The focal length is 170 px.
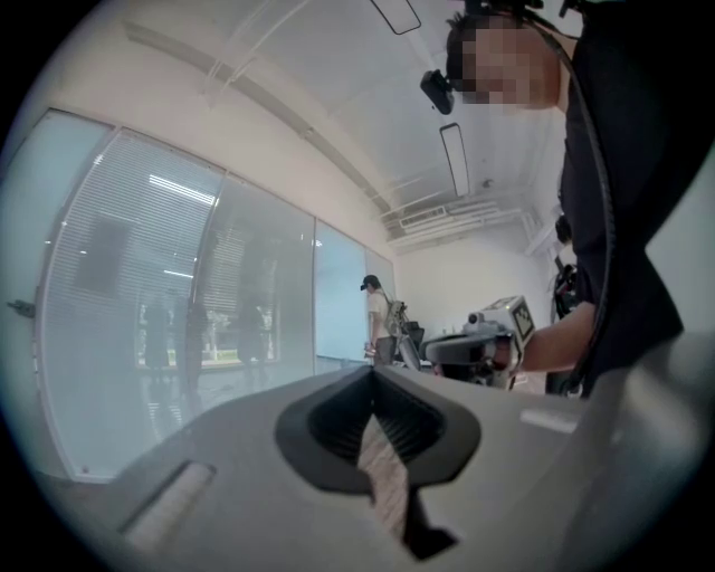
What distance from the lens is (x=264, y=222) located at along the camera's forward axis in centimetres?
131.7

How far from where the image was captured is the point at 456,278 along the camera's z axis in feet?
9.65

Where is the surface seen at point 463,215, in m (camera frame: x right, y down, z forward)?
(1.735, -1.174, 2.540)

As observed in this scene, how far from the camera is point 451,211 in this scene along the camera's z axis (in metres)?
2.64

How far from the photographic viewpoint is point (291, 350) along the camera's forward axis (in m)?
1.35

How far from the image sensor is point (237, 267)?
3.579 ft

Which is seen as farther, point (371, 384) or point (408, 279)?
point (408, 279)

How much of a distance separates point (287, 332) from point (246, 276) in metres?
0.58

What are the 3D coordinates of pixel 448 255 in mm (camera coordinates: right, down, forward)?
(1723, -558, 3133)

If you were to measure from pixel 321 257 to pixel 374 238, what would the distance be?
1.46 metres

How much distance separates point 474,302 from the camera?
267.1 cm

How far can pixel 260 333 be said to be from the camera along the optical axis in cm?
116.2

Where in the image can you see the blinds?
[146,279]

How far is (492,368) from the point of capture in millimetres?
185

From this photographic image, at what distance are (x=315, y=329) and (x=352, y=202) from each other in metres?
2.03

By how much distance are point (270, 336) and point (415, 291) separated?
9.024 feet

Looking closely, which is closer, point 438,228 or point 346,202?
point 346,202

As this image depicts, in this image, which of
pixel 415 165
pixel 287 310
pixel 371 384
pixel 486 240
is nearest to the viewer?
pixel 371 384
